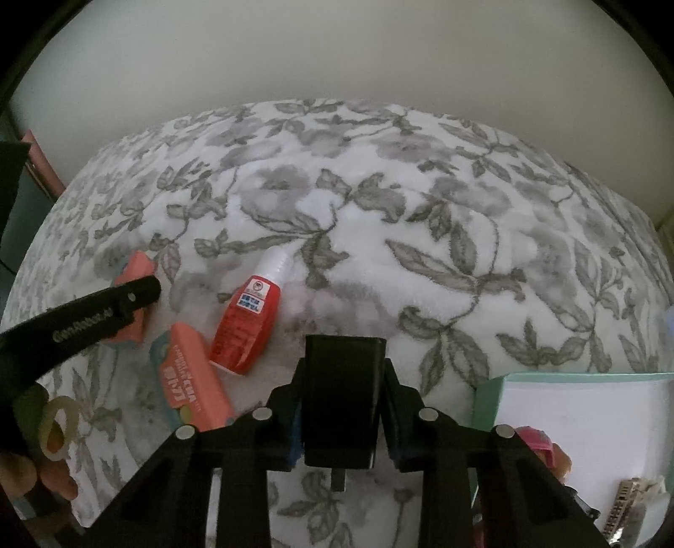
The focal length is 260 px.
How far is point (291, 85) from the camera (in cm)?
27.9
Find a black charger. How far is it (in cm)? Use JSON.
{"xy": [341, 401], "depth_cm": 8.8}
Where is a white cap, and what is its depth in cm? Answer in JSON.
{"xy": [274, 264], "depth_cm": 14.3}
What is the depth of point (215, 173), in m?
0.208
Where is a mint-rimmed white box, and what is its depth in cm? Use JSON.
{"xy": [487, 396], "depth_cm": 9.9}
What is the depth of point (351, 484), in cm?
10.2
